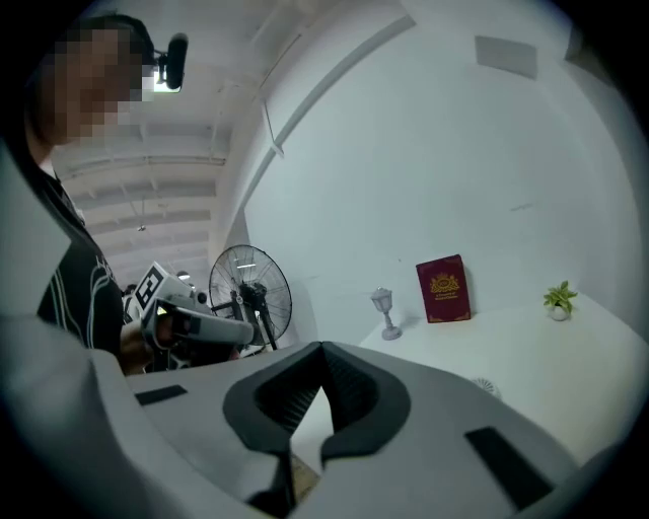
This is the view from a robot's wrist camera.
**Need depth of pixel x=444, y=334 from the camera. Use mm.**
Roughly 383 mm

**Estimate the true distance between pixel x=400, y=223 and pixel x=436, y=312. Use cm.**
Roughly 36.1 cm

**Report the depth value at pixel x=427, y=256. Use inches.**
Roughly 19.8 in

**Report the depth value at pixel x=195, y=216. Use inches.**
Roughly 116.2 in

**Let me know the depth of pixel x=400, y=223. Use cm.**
Roughly 55.8 cm

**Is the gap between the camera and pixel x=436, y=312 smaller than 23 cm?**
Nope

